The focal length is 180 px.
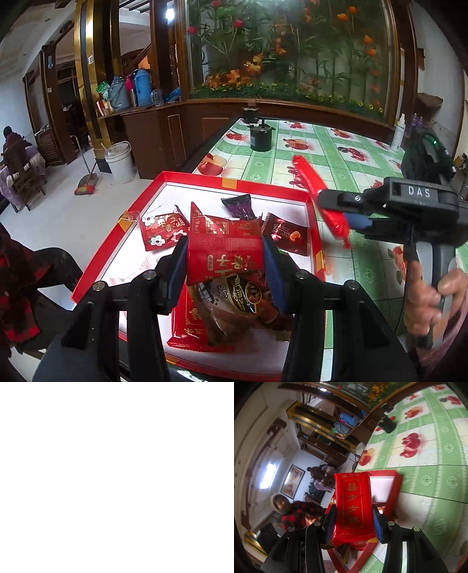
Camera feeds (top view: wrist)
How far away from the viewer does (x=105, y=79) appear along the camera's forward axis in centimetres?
131.4

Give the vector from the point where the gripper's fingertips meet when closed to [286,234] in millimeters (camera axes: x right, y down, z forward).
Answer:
(79, 18, 88)

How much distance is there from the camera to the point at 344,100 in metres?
1.069

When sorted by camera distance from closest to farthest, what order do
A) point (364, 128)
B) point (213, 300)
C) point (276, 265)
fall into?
point (276, 265) < point (213, 300) < point (364, 128)

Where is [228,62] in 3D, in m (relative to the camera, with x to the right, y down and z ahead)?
(0.025, -1.008, 1.137)

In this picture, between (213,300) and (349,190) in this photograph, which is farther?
(349,190)

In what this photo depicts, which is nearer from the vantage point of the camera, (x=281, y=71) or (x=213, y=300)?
(x=213, y=300)

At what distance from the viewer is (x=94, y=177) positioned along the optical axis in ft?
5.919

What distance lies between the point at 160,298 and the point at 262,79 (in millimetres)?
1465

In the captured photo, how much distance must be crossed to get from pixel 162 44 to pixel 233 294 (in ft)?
5.764

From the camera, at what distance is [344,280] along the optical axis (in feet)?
0.566

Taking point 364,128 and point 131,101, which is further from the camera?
point 131,101

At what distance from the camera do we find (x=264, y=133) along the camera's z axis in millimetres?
427

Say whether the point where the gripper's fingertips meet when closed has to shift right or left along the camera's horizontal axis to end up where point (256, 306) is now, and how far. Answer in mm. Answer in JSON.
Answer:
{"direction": "right", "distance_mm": 25}

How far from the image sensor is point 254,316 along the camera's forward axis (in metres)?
0.117

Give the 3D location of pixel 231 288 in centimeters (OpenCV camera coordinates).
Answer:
(0.5, 8.0, 13.7)

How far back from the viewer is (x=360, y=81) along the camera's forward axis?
931 millimetres

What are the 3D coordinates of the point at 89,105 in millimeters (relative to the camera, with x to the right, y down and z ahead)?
(-1539, -989, 1432)

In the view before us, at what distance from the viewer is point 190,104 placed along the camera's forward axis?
1.331 metres

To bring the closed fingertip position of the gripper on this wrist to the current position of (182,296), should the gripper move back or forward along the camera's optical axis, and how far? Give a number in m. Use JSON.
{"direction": "forward", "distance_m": 0.022}

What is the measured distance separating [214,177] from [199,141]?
4.302ft

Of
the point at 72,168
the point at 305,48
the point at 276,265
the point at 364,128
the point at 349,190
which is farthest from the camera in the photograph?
the point at 72,168

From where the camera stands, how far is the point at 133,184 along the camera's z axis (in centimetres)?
169.3

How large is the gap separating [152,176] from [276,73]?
1.456 metres

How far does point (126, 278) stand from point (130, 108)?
1666mm

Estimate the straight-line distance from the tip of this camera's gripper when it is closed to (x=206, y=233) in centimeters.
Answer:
3.3

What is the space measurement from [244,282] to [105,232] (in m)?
1.460
